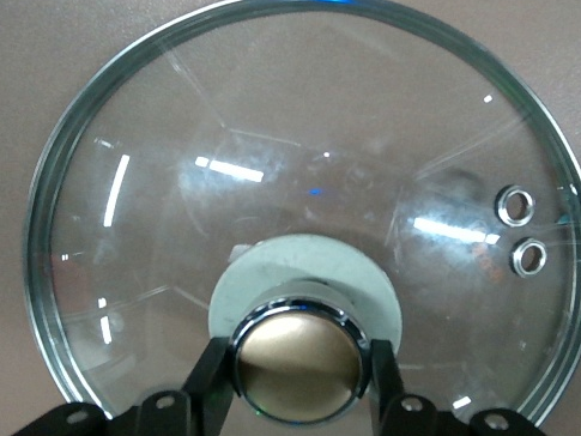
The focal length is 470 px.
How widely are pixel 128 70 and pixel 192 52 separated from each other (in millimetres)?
26

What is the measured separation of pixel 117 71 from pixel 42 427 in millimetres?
128

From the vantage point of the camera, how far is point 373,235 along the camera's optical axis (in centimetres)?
18.9

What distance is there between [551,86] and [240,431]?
0.673 feet

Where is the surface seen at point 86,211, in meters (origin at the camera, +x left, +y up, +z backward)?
(0.085, 0.003, -0.202)

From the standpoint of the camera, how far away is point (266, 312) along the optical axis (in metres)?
0.149

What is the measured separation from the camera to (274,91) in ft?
0.598

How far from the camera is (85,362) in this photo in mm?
220

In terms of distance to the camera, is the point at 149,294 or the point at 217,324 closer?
the point at 217,324

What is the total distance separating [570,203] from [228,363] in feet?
0.478

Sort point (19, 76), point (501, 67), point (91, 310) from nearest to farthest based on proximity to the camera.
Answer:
point (501, 67)
point (19, 76)
point (91, 310)

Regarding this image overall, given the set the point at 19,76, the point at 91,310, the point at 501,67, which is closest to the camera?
the point at 501,67

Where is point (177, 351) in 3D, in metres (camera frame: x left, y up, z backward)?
(0.050, -0.060, -0.215)

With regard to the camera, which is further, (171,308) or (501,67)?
(171,308)

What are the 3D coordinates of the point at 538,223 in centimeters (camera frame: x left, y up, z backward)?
(-10.2, -0.2, -18.2)

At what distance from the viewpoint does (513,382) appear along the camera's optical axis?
0.205 m

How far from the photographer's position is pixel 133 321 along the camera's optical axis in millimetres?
214

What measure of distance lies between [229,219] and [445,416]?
11.3 cm

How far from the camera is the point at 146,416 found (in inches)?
4.51

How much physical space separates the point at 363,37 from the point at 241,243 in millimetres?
96

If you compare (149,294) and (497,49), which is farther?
(149,294)

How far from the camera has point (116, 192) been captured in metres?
0.198

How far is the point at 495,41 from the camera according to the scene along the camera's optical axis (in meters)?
0.171
